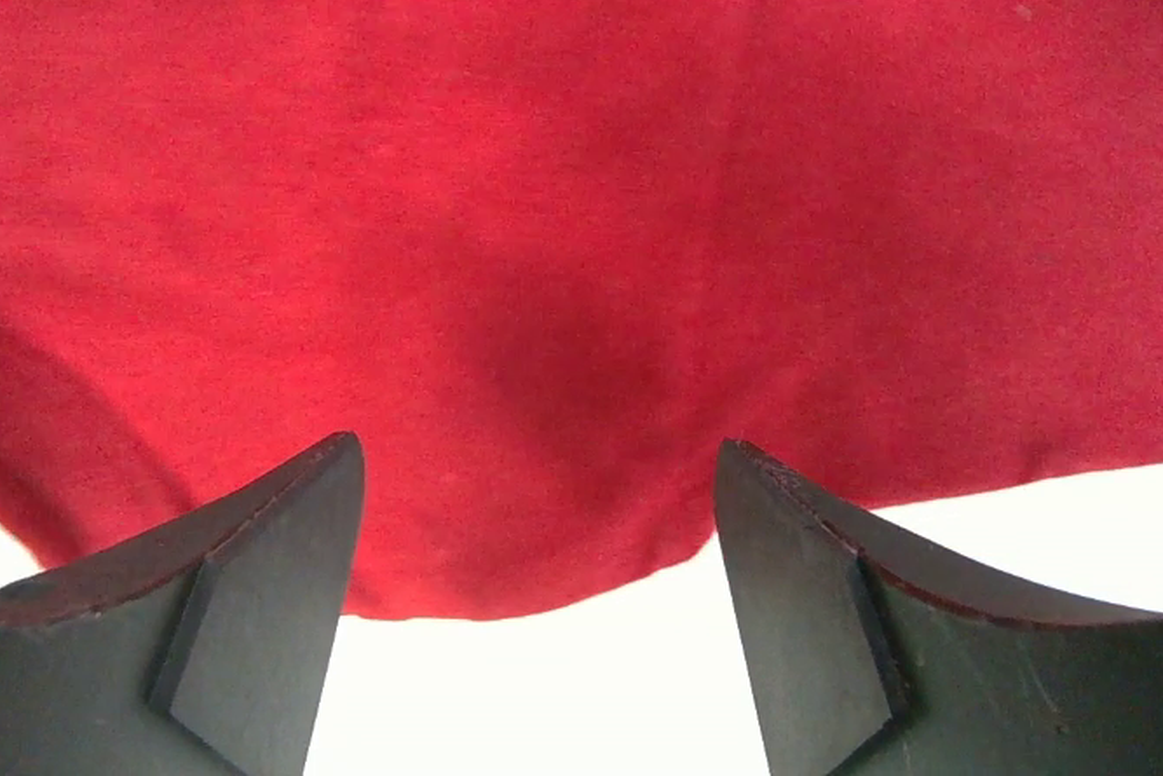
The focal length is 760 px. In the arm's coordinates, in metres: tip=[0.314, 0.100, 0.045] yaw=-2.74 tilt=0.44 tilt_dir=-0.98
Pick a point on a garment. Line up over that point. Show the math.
Garment: pixel (543, 208)
Spot straight below the gripper: (550, 370)
Offset right in the image ≈ -0.001 m
Offset up in the image ≈ 0.039 m
Image right, in the arm's axes = (cos(yaw), sin(yaw)) = (cos(-2.74), sin(-2.74)) = (-0.920, -0.391)
Image up, in the arm's axes = (-sin(yaw), cos(yaw)) = (0.391, -0.920)
Move = offset right × image right + offset up × image up = -0.001 × (-0.920, -0.391) + 0.039 × (0.391, -0.920) = (0.016, -0.035) m
Goal = tip + move = (0.314, 0.100) + (0.016, -0.035) = (0.330, 0.065) m
Length of the move = √(0.016² + (-0.035)²) = 0.038 m
Already lined up (within 0.02 m)? 0.038 ≥ 0.02, so no
